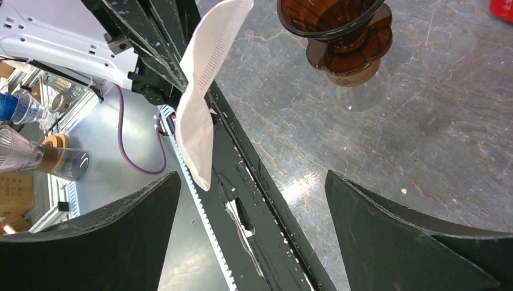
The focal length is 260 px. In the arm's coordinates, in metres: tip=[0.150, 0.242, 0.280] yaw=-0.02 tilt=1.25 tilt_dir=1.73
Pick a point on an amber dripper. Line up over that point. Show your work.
Amber dripper: at (312, 15)
Spot straight below the gripper: (341, 210)
Gap right in the picture ≈ 0.023 m, after correcting for the viewing angle (in raw pixels, the point is left of the landing spot)
Gap up in the picture ≈ 0.193 m
Picture right, in the arm's axes = (cos(yaw), sin(yaw)) = (cos(-0.02), sin(-0.02)) = (1.000, -0.020)
Picture up, in the arm's axes = (-sin(yaw), cos(yaw)) = (0.020, 1.000)
Move = gap right × picture right + gap up × picture up = 0.023 × (1.000, -0.020) + 0.193 × (0.020, 1.000) = (0.027, 0.193) m
Goal = tip + move = (0.150, 0.242) + (0.027, 0.193) = (0.177, 0.435) m
Length of the move = √(0.027² + 0.193²) = 0.195 m
Lined up already (within 0.02 m)? 0.195 ≥ 0.02, so no
